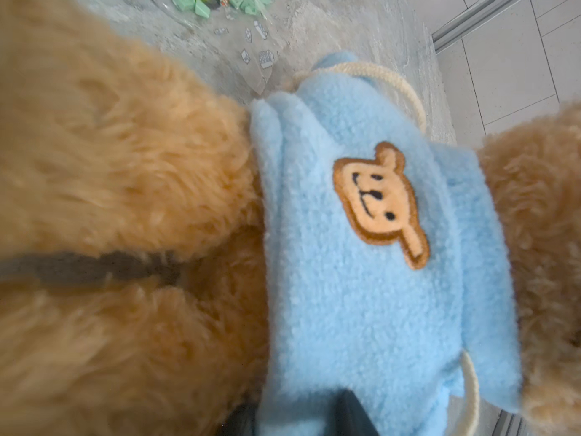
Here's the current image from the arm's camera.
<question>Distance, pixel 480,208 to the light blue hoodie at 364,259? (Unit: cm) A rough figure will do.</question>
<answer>5</answer>
